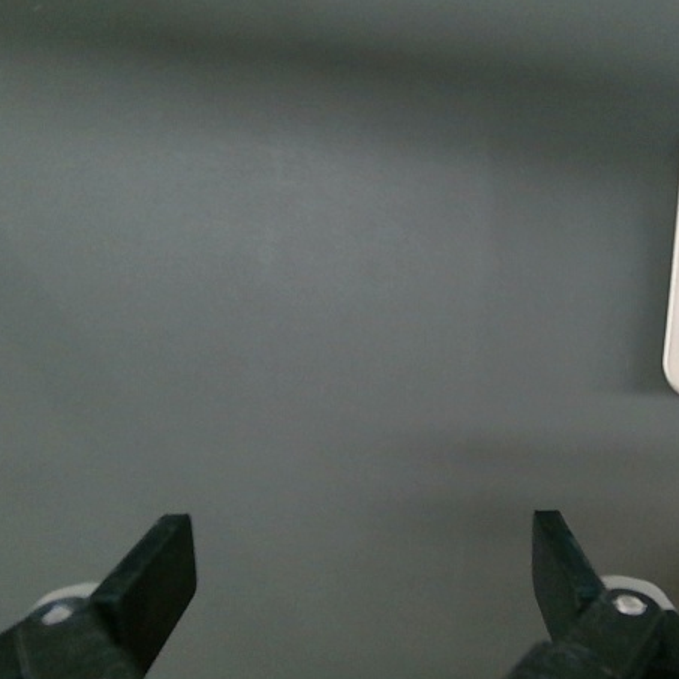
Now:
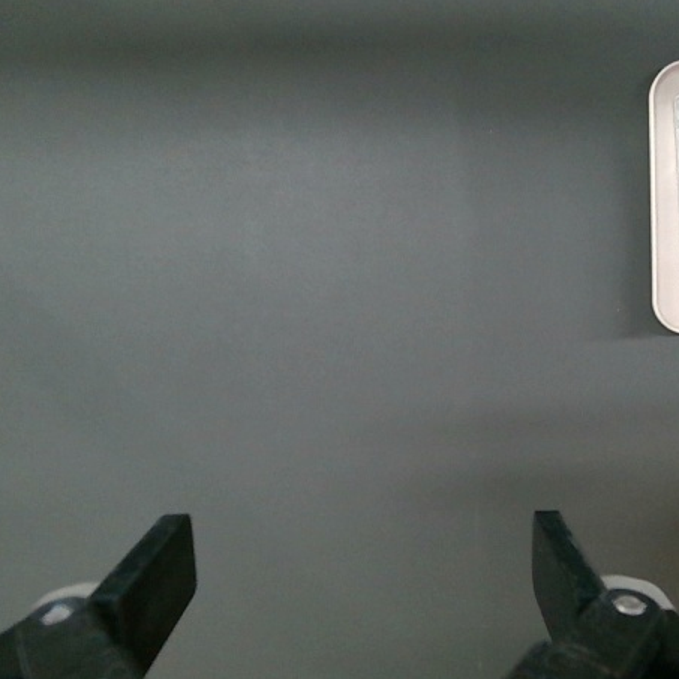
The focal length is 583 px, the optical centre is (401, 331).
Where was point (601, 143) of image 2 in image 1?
[631, 195]
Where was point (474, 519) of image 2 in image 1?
[457, 559]
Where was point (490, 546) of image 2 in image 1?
[470, 588]
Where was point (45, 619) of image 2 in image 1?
on the gripper
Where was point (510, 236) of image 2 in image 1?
[528, 276]
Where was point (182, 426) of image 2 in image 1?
[170, 428]
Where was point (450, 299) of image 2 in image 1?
[460, 332]
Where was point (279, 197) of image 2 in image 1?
[300, 208]
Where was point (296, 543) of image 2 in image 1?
[271, 562]
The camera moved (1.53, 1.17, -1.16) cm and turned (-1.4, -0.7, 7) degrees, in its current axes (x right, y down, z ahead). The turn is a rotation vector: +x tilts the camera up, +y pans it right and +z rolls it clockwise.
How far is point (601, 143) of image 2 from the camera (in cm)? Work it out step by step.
Match in image 1: (631, 195)
Lens distortion: small
Corrected for the turn = (631, 195) rotated by (1.4, 0.7, -7) degrees = (621, 151)
Parallax in x = 621 − 601 = 20 px
Pixels from centre = 621 − 401 = 220 px
Depth = (focal length × move right − pixels from centre × move ahead) ÷ parallax = (583 × 1.53 − 220 × (-1.16)) ÷ 20 = (891.99 − (-255.2)) ÷ 20 = 1147.19 ÷ 20 = 57.4 cm
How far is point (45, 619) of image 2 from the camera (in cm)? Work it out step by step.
Match in image 1: it moves with the camera, so can't triangulate
Estimated depth ≈ 10.2 cm
